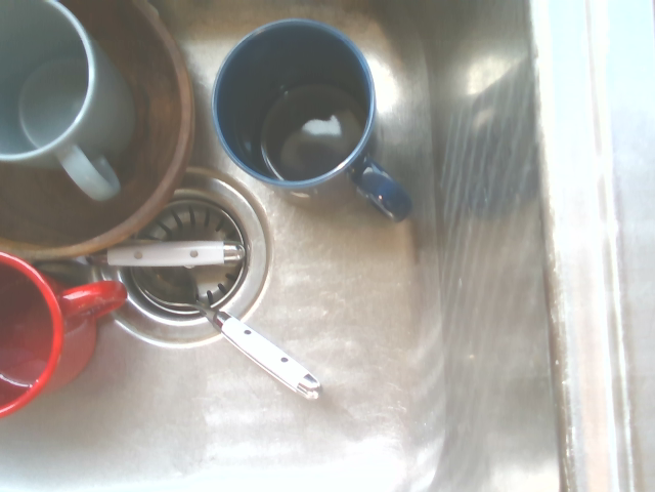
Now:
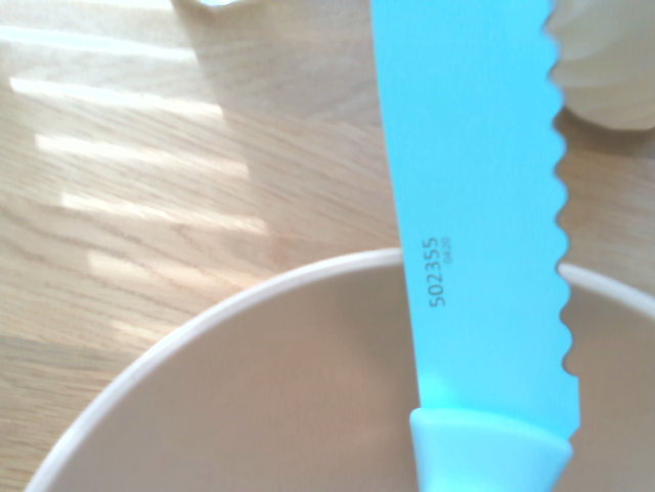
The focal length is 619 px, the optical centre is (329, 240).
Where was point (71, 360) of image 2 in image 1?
out of view
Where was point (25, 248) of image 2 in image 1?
out of view
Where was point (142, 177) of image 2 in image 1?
out of view
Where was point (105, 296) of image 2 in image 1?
out of view
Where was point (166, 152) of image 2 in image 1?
out of view
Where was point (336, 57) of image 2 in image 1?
out of view
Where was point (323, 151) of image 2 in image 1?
out of view
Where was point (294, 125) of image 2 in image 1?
out of view
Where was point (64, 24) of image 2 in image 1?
out of view
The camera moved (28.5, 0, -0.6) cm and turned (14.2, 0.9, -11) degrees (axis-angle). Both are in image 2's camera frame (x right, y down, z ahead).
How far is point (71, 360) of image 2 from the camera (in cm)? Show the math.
Same point in image 1: out of view, so can't triangulate
Estimated depth ≈ 21.7 cm
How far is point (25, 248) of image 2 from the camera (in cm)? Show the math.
Same point in image 1: out of view, so can't triangulate
Estimated depth ≈ 22.8 cm
